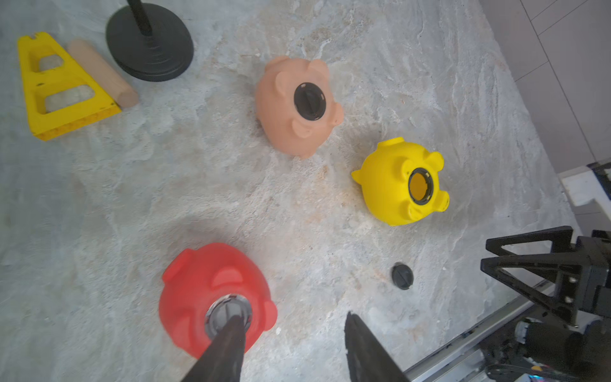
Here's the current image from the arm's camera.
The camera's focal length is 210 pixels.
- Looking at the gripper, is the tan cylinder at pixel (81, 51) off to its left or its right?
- Left, as far as I can tell.
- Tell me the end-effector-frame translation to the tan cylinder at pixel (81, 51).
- Move 27.5 centimeters to the left, 12.6 centimeters up and 26.5 centimeters forward.
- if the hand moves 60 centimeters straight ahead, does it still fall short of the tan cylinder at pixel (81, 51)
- nope
